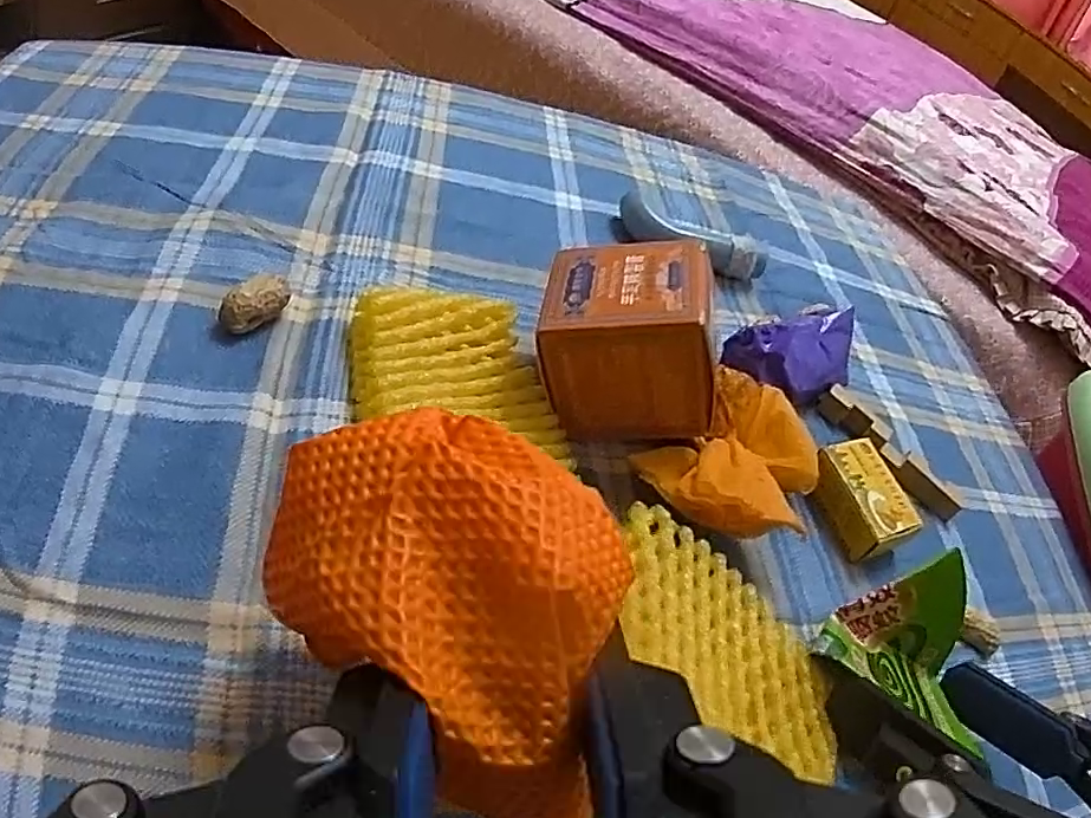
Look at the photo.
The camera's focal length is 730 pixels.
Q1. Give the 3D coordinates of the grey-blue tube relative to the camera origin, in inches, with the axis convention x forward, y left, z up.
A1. 12.4, -3.8, 3.0

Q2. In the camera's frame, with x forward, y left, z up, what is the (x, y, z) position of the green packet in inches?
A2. 7.6, -4.4, -2.5

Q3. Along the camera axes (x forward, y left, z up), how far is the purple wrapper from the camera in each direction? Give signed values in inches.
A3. 10.3, -4.2, 1.0

